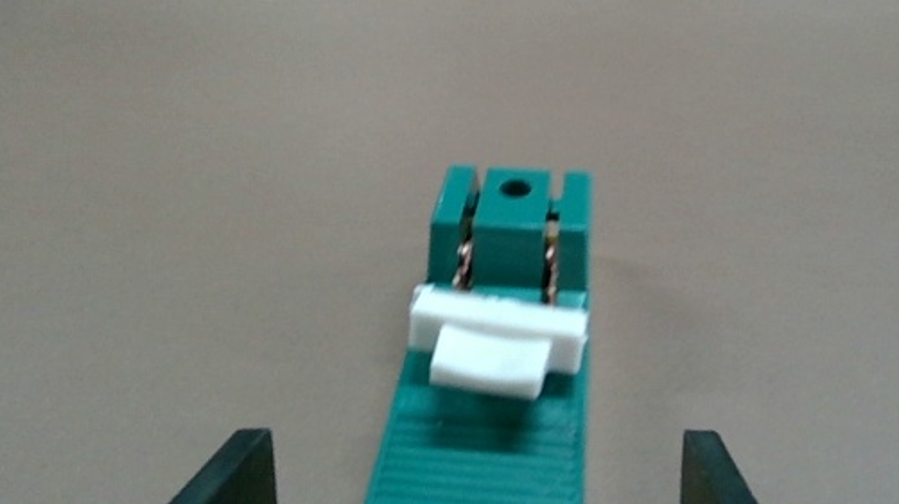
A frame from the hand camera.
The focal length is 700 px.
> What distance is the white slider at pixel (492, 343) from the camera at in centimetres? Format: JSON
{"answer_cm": 14.6}
